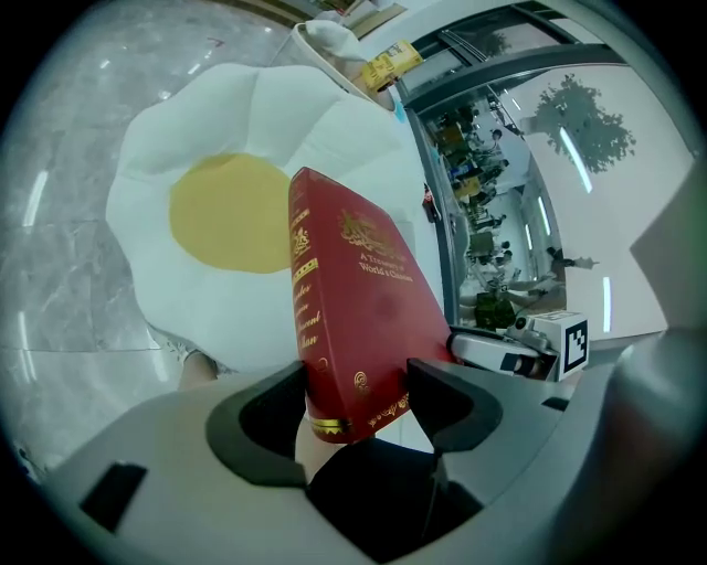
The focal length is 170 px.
<question>I'm checking: the point at x=471, y=172 further than 0.5 m from the camera? Write 1 for yes and 0 for no.</question>
<answer>1</answer>
<question>I'm checking: the point at x=380, y=336 further than 0.066 m from the camera? Write 1 for yes and 0 for no.</question>
<answer>1</answer>
<question>I'm checking: the point at x=199, y=313 further than 0.2 m from the camera? Write 1 for yes and 0 for no.</question>
<answer>1</answer>
<question>I'm checking: the point at x=460, y=170 further than 0.6 m from the camera? Write 1 for yes and 0 for no.</question>
<answer>1</answer>
<question>I'm checking: the point at x=238, y=214 further than 0.6 m from the camera? Write 1 for yes and 0 for no.</question>
<answer>0</answer>
